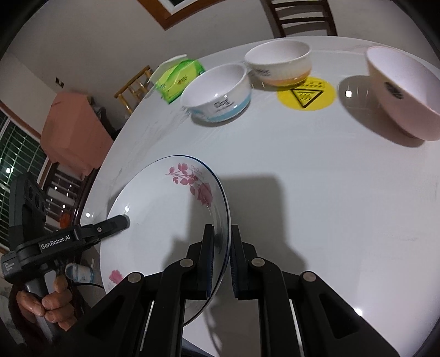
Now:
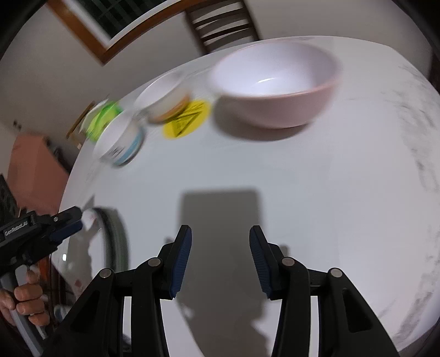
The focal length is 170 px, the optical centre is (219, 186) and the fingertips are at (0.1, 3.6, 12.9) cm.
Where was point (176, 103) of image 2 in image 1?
[300, 73]
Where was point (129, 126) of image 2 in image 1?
[245, 78]
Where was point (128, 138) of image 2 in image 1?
[240, 93]
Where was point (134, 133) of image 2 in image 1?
[247, 89]
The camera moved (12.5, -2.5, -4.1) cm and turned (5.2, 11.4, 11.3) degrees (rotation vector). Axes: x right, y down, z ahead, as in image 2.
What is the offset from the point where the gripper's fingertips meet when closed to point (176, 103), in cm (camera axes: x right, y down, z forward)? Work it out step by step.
In image 1: (300, 73)
Lens distortion: too large to triangulate
Depth: about 26.4 cm
Right of the camera: about -7.5 cm
Down from the camera: about -14.6 cm
From the fingertips = (right, down, depth) - fingertips = (-7.5, -14.6, 26.4) - (0.1, 3.6, 12.9) = (-7.6, -18.2, 13.5) cm
Is that point where the fingertips would close? no
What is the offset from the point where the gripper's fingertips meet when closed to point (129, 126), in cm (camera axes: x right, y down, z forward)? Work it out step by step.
In image 1: (245, 78)
Lens distortion: too large to triangulate
Depth: about 25.5 cm
Right of the camera: about -15.8 cm
Down from the camera: about -10.7 cm
From the fingertips = (right, down, depth) - fingertips = (-15.8, -10.7, 25.5) - (0.1, 3.6, 12.9) = (-15.9, -14.3, 12.6) cm
Is that point where the fingertips would close? no
